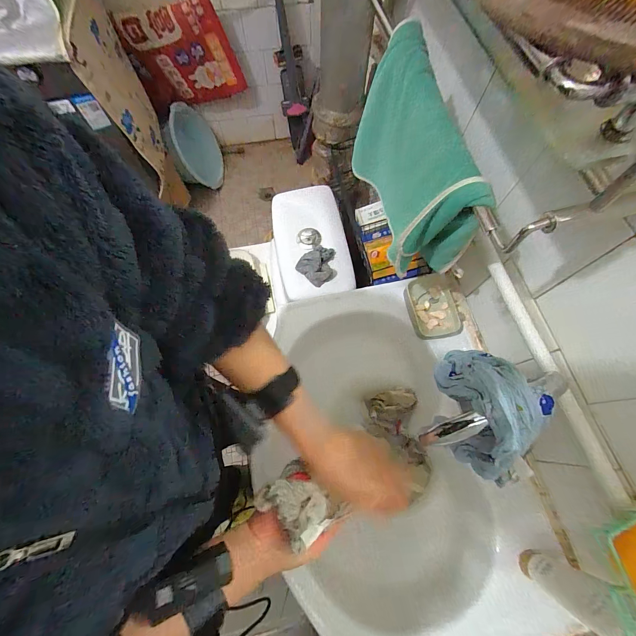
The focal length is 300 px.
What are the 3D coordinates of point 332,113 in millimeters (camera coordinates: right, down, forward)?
(36, -505, 750)

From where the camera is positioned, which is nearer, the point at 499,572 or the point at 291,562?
the point at 291,562

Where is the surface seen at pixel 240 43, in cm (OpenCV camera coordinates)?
(-35.7, -126.8, 140.2)

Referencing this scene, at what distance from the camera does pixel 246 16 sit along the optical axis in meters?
1.30

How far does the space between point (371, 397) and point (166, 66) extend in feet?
5.51

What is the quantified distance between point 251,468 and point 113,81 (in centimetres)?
159.3

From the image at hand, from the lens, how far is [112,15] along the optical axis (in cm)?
122.6

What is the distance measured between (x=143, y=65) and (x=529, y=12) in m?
1.82

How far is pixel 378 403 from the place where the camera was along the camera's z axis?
678mm

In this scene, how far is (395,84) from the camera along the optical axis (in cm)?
40.4

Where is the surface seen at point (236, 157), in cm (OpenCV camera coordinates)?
(-48.6, -95.2, 179.6)

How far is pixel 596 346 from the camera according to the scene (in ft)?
1.29

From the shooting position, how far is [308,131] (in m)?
1.63

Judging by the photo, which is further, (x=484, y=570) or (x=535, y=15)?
(x=484, y=570)

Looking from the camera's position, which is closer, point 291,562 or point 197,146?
point 291,562

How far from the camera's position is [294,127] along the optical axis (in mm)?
1659

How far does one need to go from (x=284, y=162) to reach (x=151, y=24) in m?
0.81

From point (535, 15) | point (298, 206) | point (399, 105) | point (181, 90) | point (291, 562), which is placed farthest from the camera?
point (181, 90)

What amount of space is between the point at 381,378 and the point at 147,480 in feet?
1.81

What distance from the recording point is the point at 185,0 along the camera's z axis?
3.852 feet

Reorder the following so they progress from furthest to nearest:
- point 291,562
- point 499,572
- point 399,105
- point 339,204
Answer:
point 339,204 → point 499,572 → point 399,105 → point 291,562

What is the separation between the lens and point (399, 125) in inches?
16.50

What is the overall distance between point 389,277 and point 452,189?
327 mm
